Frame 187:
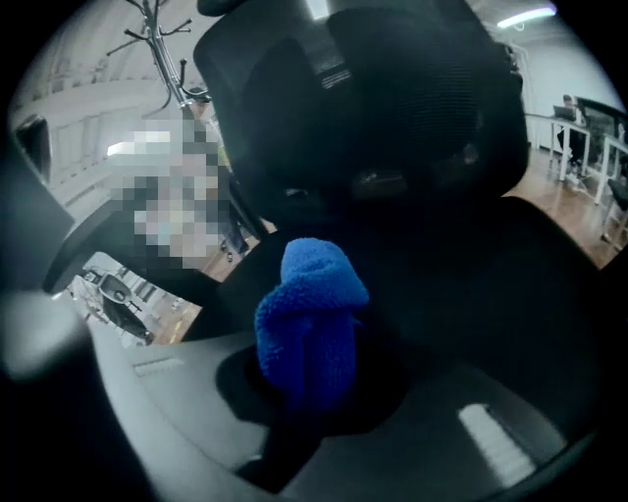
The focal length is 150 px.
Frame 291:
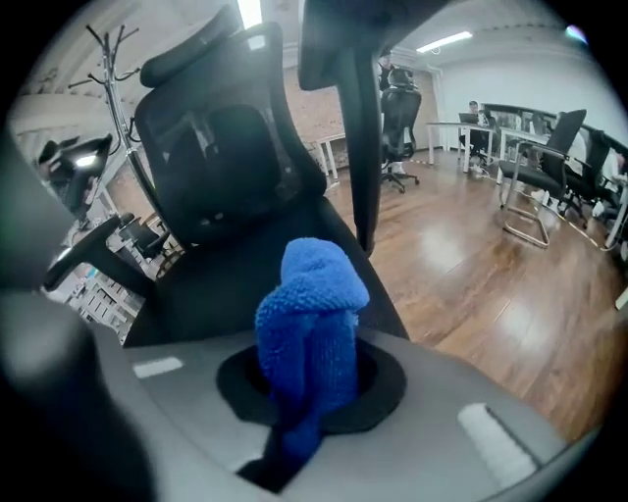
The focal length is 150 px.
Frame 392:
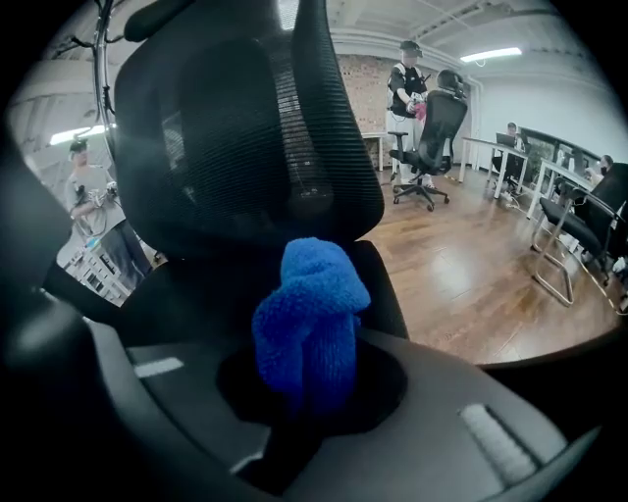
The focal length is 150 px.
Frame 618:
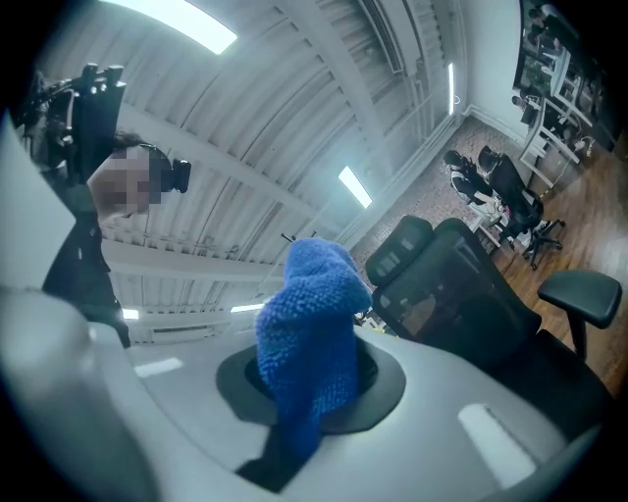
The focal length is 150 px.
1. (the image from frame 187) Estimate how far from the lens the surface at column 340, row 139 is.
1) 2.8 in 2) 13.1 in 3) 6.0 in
3
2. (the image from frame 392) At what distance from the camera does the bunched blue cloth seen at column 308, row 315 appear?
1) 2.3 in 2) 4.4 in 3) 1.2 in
1
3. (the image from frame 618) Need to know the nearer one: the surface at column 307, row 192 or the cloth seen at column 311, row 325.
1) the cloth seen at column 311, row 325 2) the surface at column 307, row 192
1
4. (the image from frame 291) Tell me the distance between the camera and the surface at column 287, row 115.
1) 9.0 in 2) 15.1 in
1
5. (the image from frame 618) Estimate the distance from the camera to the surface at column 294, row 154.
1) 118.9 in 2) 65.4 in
2
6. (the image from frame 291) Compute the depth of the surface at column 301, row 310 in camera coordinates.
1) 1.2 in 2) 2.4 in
2
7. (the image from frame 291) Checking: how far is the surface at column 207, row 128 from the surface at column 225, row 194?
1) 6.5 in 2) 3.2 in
1
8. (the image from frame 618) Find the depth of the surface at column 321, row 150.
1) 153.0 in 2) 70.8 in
2
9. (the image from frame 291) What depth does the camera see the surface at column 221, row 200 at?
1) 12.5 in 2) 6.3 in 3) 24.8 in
1
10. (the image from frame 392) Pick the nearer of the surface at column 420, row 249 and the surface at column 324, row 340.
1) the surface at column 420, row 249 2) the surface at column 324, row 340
2
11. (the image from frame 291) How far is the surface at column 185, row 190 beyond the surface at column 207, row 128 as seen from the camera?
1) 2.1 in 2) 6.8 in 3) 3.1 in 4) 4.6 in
1
